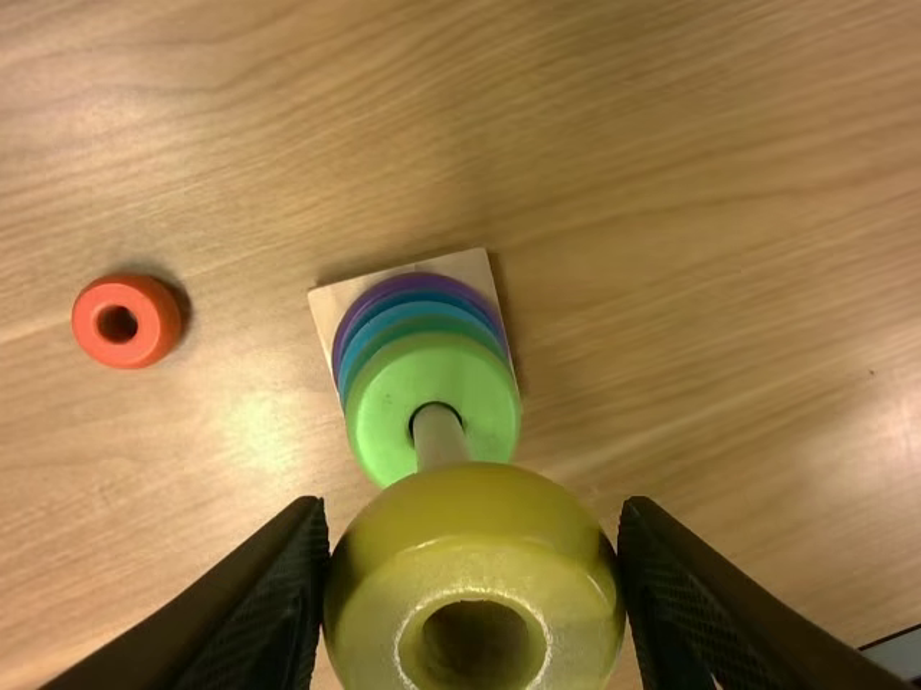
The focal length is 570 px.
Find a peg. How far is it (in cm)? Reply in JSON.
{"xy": [442, 442], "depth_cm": 14.2}
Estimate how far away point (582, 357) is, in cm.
29.4
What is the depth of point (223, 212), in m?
0.26
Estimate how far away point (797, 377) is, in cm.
31.2
